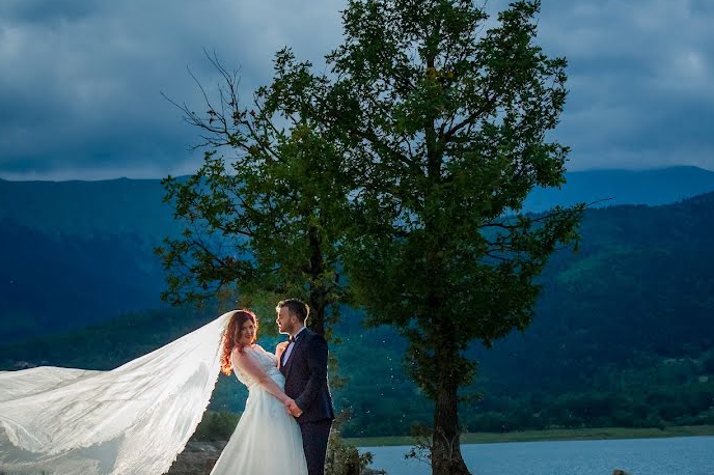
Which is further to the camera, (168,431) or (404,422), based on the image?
(404,422)

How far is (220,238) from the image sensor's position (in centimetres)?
2598

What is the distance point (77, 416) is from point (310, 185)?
9.41m

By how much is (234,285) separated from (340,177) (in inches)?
209

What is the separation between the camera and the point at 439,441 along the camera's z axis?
19.4 m

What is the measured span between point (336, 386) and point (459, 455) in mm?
3910

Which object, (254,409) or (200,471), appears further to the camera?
(200,471)

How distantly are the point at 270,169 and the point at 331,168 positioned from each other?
7.70ft

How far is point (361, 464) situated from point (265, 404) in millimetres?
10345

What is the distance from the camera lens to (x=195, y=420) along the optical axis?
12.1 meters

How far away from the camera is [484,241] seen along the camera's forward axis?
18.9m

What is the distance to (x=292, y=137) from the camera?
21.8 metres

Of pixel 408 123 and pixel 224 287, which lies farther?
pixel 224 287

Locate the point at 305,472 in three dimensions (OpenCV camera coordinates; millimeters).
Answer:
(-716, 3280, 12167)

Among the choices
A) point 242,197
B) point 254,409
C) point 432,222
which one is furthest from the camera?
point 242,197

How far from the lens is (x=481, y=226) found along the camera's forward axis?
771 inches

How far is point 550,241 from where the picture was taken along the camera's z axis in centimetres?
1970

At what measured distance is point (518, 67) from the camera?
2020 cm

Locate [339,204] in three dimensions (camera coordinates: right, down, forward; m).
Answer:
(-0.39, -0.76, 20.20)

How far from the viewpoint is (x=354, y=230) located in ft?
63.9

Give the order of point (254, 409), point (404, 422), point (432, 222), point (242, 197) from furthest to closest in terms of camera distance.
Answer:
point (404, 422), point (242, 197), point (432, 222), point (254, 409)

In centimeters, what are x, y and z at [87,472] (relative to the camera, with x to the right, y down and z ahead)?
(-371, 324, 1210)

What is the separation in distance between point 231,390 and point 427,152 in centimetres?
4203
